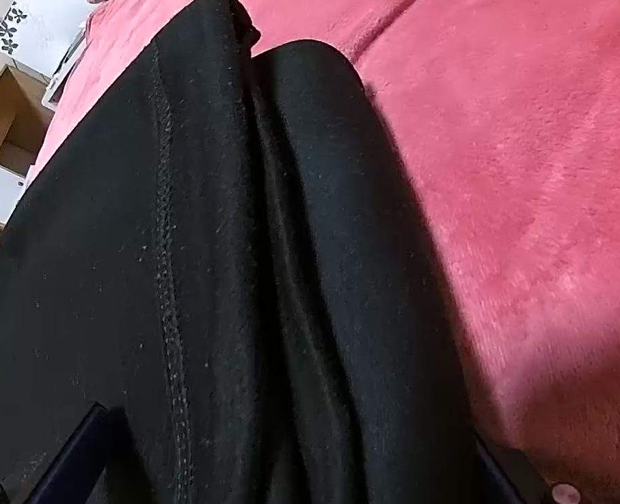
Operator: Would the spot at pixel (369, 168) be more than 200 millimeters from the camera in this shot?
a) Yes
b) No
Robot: b
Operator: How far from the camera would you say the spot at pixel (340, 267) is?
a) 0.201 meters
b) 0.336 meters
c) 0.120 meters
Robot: c
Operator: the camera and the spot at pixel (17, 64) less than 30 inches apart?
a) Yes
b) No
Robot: b
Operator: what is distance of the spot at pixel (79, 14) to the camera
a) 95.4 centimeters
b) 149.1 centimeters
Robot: b
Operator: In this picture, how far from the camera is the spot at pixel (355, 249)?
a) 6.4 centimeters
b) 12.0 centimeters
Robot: b
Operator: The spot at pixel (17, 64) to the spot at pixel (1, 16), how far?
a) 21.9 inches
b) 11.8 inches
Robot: b
